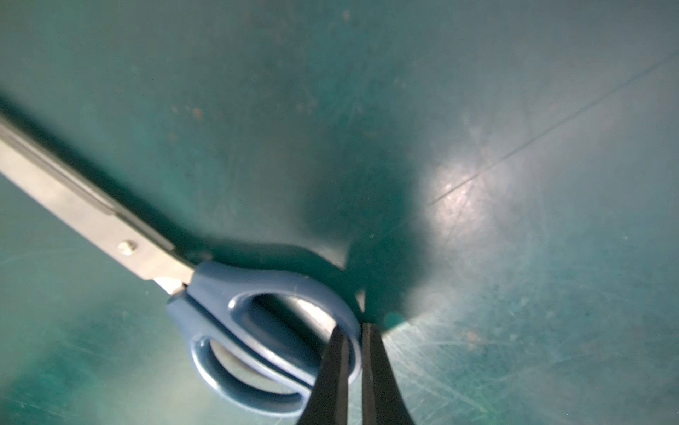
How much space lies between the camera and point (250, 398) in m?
0.101

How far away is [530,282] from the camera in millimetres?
84

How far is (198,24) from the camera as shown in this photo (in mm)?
62

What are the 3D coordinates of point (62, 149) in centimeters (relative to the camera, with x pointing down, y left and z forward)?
(-1.8, 8.9, 7.6)

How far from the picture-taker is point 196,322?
0.085 meters

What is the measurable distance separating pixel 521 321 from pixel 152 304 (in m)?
0.148

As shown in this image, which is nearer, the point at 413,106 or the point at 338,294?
the point at 413,106

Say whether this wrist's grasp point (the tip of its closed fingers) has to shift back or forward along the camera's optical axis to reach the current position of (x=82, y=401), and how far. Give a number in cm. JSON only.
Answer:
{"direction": "forward", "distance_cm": 3.6}

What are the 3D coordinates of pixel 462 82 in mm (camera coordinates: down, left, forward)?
(-32, -33, 63)

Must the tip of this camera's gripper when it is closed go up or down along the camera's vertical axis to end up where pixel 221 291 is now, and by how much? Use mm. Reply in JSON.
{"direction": "up", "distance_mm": 25}

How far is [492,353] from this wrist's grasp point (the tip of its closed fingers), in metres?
0.062

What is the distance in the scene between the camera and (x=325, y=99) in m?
0.067

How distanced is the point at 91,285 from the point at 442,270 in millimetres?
140

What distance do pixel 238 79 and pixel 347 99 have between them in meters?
0.031

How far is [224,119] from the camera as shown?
0.232 ft

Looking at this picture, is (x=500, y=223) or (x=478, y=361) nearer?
(x=500, y=223)

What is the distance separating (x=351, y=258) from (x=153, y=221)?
7.1cm

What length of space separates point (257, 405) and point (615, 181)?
14.7 centimetres

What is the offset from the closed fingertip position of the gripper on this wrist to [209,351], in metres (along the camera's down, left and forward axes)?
(0.002, 0.053, 0.000)

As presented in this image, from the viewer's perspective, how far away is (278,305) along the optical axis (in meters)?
0.091

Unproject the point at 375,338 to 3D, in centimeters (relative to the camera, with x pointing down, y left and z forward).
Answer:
(4.1, -1.2, 8.2)

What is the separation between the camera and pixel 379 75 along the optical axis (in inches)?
2.51

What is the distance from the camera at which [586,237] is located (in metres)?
0.077

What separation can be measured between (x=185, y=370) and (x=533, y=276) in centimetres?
15.3
